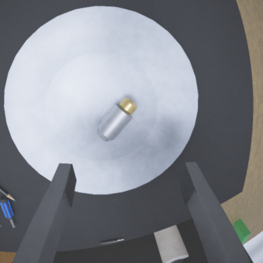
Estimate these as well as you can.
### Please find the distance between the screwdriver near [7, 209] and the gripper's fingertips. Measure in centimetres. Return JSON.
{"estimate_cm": 26.5}

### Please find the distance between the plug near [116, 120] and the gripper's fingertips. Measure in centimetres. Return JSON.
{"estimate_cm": 7.4}

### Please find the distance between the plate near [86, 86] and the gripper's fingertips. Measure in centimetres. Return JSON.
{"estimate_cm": 11.5}

